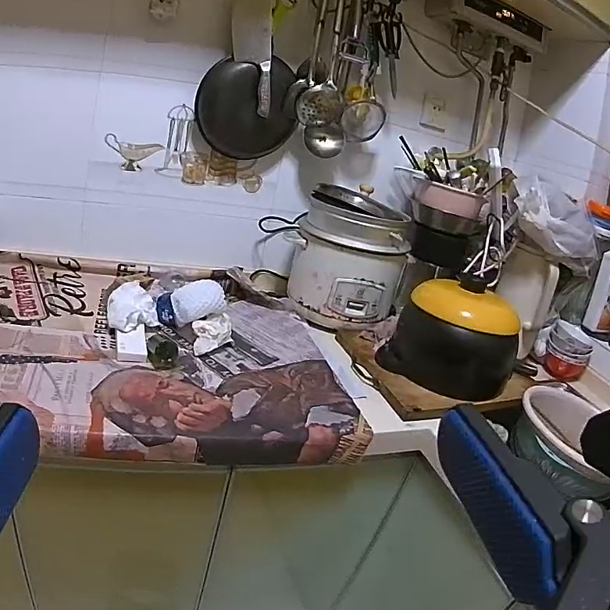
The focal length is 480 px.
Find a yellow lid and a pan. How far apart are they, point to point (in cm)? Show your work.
Yellow lid: at (482, 313), depth ≈ 74.2 cm
Pan: at (226, 101), depth ≈ 91.3 cm
Gap across the image ≈ 59.7 cm
Depth gap = 91.3 − 74.2 = 17.1 cm
Straight-line distance = √(gap across the image² + depth gap²) = √(59.7² + 17.1²) = 62.1 cm
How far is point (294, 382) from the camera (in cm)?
76.7
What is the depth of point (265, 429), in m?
0.635
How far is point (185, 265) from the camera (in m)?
1.101
